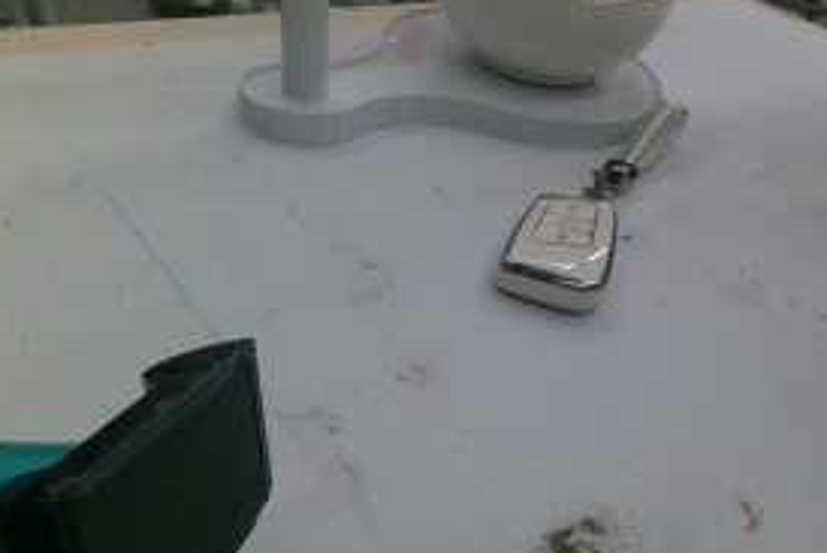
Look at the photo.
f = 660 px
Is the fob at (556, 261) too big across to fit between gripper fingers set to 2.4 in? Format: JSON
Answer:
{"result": false}
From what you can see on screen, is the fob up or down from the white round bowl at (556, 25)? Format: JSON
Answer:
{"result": "down"}
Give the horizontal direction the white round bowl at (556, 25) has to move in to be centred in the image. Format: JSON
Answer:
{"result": "left"}
